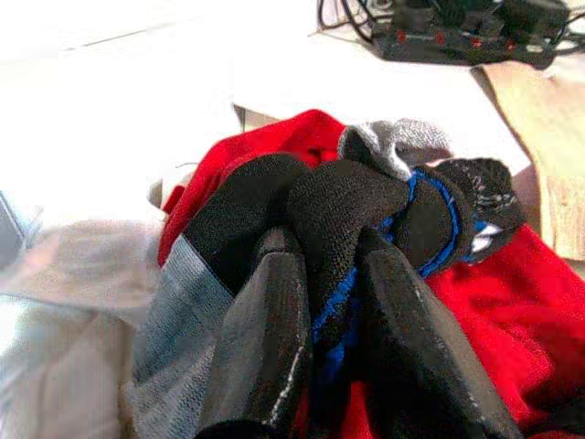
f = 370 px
**Question:** Which one is more distant from the lens: point <330, 213> or point <138, 97>?
**Answer:** point <138, 97>

**Question:** the camera and point <343, 165> more than 2 inches apart? True or false?
**Answer:** true

**Question:** How far back from point <493, 226> is point <143, 179> along the optical axis? Use inches. No need to be exact.
**Answer:** My estimate is 7 inches.

**Question:** From the camera, how far is point <357, 65>? Use inches. No need to be exact.
**Answer:** It's roughly 17 inches from the lens.

**Question:** Let me check the distance from point <343, 165> to point <138, 97>. Use inches. No need to be exact.
**Answer:** Roughly 9 inches in a straight line.

**Question:** What's the distance from my viewpoint to point <71, 130>? Use inches. No need to be exact.
**Answer:** Point <71, 130> sits about 9 inches away.

